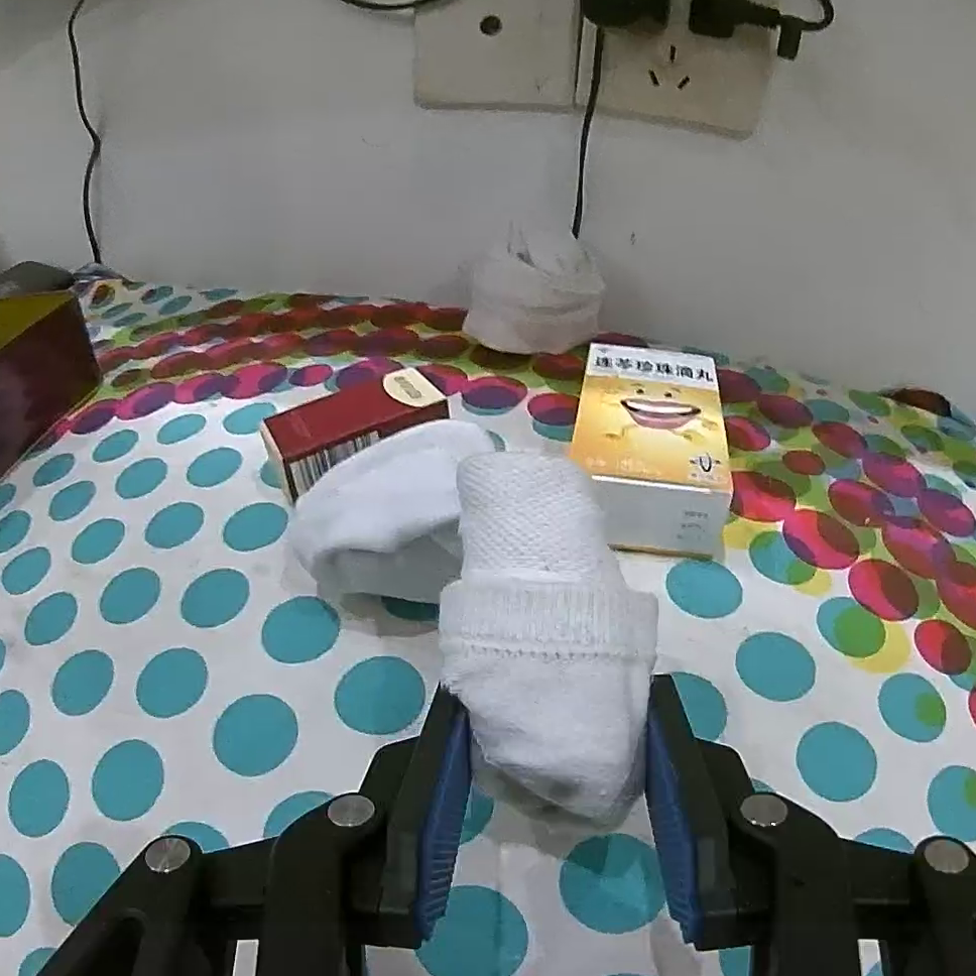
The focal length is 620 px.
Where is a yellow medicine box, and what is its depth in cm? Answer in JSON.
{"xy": [655, 446], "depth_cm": 19.2}
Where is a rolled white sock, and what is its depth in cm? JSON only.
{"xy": [550, 657], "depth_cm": 10.7}
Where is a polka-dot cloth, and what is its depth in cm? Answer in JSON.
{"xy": [86, 688], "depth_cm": 14.4}
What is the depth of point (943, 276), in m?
0.248
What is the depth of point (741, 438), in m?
0.251
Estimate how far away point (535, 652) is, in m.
0.108
